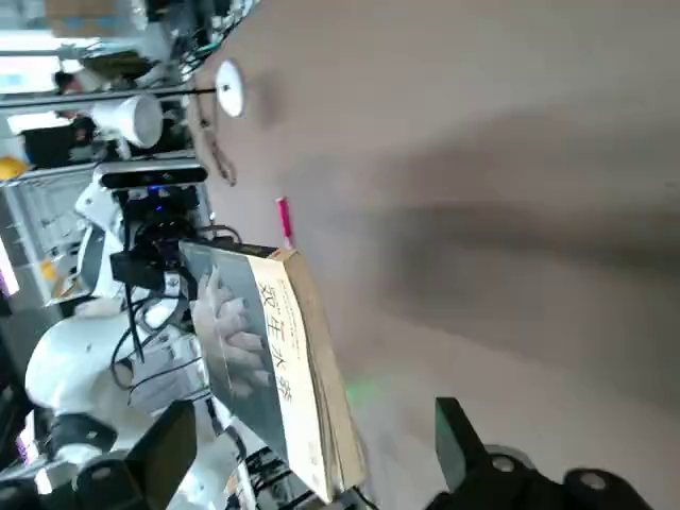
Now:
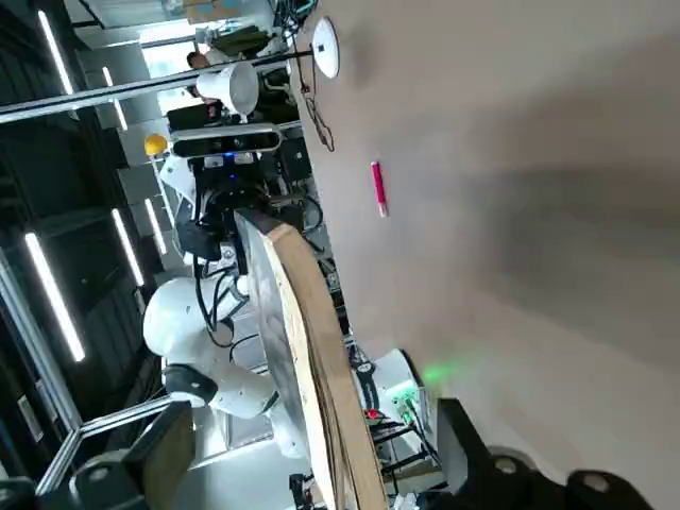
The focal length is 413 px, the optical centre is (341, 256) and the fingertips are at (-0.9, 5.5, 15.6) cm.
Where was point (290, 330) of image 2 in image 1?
[276, 338]
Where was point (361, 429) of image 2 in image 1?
[346, 422]
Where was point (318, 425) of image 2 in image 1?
[307, 421]
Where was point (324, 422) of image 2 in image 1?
[319, 416]
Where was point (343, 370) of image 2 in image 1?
[331, 367]
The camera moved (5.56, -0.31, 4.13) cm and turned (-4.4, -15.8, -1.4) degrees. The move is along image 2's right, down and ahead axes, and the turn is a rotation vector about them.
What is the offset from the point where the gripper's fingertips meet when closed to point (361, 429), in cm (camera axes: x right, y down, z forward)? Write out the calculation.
Same point in image 1: (346, 422)
Lens distortion: small
With the camera's turn undone = (346, 422) rotated by (4.4, 15.8, 1.4) degrees = (458, 393)
Disparity in x = 458 - 361 = 97 px
Pixels from centre = 458 - 341 = 117 px
Depth = (focal length · move right - pixels from centre · move ahead) / disparity = (413 · 5.56 - 117 · 4.13) / 97 = (2296.28 - 483.21) / 97 = 1813.07 / 97 = 18.7 cm
Right of the camera = (x - centre x) · depth / focal length = (361 - 341) · 18.7 / 413 = 0.9 cm
Down from the camera = (y - centre y) · depth / focal length = (429 - 256) · 18.7 / 413 = 7.8 cm
From the fingertips = (right, down, depth) - fingertips = (0.9, 7.8, 18.7) - (-0.9, 5.5, 15.6) = (1.8, 2.3, 3.1) cm
If I closed now, would that point be between the fingertips? no
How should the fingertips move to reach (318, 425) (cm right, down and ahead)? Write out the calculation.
Same point in image 1: (307, 421)
Lens distortion: small
With the camera's turn undone = (307, 421) rotated by (4.4, 15.8, 1.4) degrees = (418, 388)
Disparity in x = 418 - 318 = 100 px
Pixels from centre = 418 - 341 = 77 px
Depth = (focal length · move right - pixels from centre · move ahead) / disparity = (413 · 5.56 - 77 · 4.13) / 100 = (2296.28 - 318.01) / 100 = 1978.27 / 100 = 19.8 cm
Right of the camera = (x - centre x) · depth / focal length = (318 - 341) · 19.8 / 413 = -1.1 cm
Down from the camera = (y - centre y) · depth / focal length = (425 - 256) · 19.8 / 413 = 8.1 cm
From the fingertips = (right, down, depth) - fingertips = (-1.1, 8.1, 19.8) - (-0.9, 5.5, 15.6) = (-0.2, 2.6, 4.2) cm
If I closed now, would that point be between the fingertips? no
